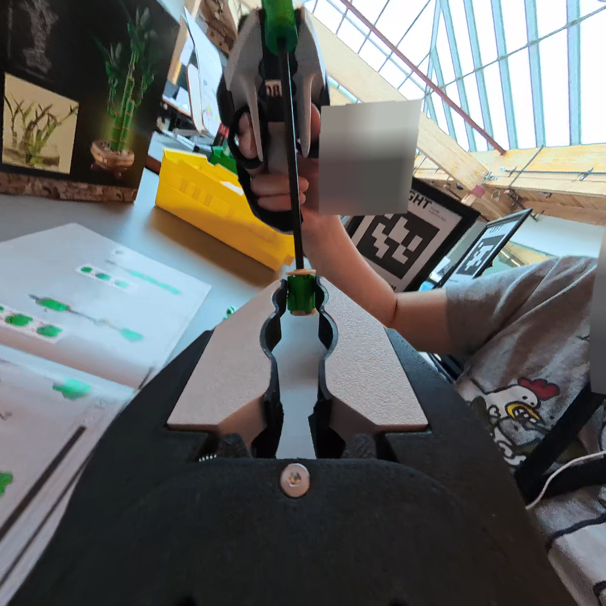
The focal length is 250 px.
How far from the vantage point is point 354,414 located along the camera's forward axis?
66mm

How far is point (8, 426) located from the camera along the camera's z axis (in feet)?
0.425

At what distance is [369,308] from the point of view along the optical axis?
1.256 feet

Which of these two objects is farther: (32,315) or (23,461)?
(32,315)

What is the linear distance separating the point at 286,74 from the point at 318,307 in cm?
11.9

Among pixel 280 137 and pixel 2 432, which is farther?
pixel 280 137

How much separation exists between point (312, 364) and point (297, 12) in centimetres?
31.3

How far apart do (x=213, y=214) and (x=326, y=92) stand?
1.156 feet

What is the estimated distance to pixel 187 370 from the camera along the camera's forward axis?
7.9 centimetres

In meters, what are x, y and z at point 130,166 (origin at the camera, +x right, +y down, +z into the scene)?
(-0.271, -0.213, 0.398)

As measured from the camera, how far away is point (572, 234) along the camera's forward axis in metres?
4.886

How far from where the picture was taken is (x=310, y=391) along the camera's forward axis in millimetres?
293

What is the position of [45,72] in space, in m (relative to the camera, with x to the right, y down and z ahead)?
(-0.262, -0.235, 0.259)

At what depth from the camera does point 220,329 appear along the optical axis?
0.314 ft

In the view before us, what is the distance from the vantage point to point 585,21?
3.542m

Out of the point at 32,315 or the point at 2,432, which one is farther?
the point at 32,315

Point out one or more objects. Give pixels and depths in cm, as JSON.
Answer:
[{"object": "yellow bin", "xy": [216, 203], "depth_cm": 47.5}, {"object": "thin black rod", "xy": [293, 164], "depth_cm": 13.6}, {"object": "grey table", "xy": [203, 239], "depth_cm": 47.7}, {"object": "open instruction booklet", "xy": [82, 295], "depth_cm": 23.0}]

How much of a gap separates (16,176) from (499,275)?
61.7 centimetres
